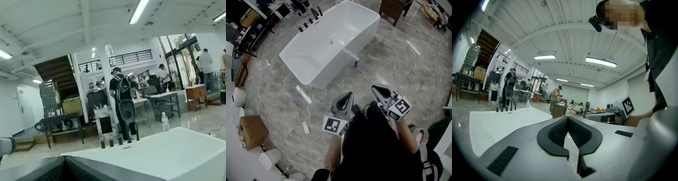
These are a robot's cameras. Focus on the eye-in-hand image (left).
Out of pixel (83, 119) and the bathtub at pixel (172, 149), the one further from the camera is pixel (83, 119).
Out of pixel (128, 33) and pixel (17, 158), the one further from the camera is pixel (128, 33).
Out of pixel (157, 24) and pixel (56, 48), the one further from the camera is pixel (157, 24).
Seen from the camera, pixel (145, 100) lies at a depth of 3.50 m.
